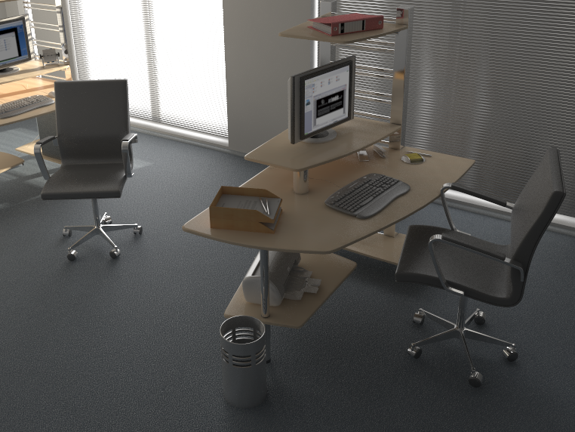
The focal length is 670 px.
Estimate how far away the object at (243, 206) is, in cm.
321.4
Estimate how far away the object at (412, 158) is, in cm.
381.0
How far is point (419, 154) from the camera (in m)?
3.870
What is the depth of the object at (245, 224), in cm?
323.6
